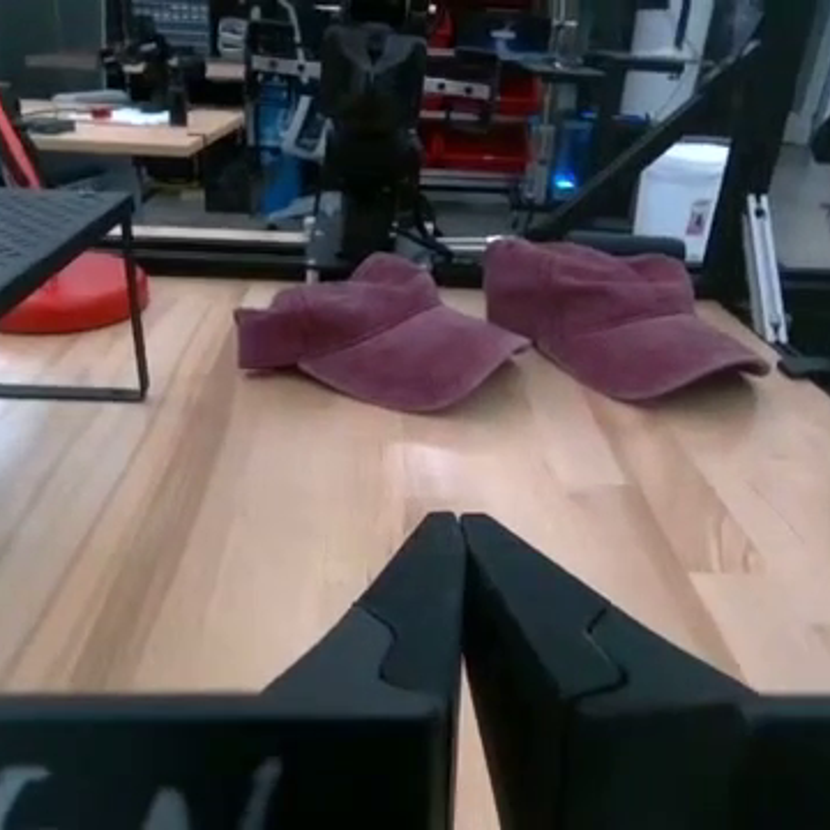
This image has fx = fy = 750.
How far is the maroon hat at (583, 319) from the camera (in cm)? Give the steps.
Actual size: about 19.8 cm
Endpoints: (487, 306), (736, 341)
Apparent size = sqrt((736 - 487)^2 + (341 - 306)^2) = 251 px
Depth = focal length * actual size / apparent size = 750 * 19.8 / 251 = 59.2 cm
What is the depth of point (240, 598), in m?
0.342
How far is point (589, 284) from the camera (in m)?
0.588
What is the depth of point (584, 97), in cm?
415.3
